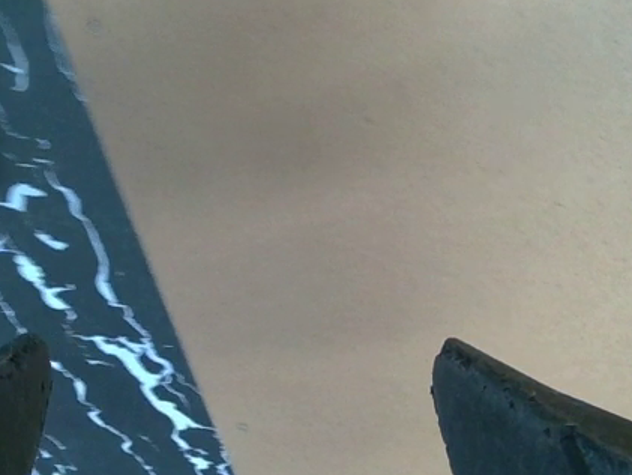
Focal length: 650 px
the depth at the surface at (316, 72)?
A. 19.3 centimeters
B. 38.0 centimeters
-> A.
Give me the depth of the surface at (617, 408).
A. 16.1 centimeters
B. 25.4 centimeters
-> B.
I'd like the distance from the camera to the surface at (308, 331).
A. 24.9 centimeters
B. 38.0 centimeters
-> A.
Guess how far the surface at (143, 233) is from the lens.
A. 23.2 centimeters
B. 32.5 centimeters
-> A.
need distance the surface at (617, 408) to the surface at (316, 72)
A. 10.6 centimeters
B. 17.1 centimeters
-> B.
